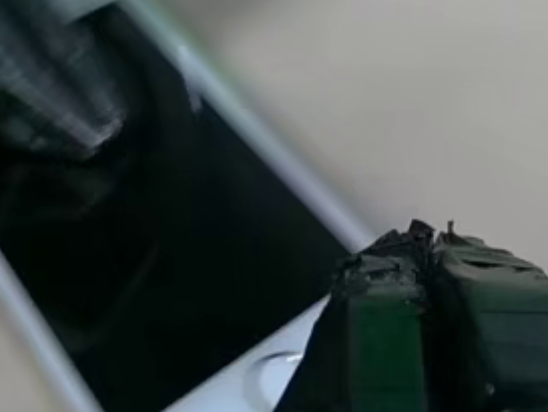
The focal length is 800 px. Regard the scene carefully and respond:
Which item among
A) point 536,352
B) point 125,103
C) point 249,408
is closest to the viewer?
point 536,352

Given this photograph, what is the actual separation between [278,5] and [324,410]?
111mm

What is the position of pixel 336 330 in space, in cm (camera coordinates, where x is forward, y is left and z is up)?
(6.9, -0.6, -1.1)

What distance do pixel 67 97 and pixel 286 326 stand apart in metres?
0.05

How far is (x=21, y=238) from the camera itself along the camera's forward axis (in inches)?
5.29

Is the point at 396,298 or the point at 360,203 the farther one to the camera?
the point at 360,203

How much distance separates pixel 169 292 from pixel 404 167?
0.04 metres

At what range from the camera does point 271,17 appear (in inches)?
6.12

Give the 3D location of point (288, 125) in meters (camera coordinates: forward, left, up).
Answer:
(0.140, -0.003, 0.014)

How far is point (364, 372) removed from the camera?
0.06 m

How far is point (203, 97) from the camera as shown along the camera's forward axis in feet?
0.49

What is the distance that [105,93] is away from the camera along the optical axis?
0.456 feet

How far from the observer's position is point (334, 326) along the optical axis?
0.230 ft

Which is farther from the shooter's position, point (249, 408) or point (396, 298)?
point (249, 408)

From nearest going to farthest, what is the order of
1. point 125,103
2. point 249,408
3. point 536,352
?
point 536,352 → point 249,408 → point 125,103

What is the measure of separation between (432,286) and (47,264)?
0.08 meters

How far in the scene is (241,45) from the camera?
151 millimetres

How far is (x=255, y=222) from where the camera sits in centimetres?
13.5

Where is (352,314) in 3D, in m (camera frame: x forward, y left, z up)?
(0.068, -0.007, -0.009)

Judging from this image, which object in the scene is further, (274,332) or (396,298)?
(274,332)

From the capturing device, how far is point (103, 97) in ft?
0.45
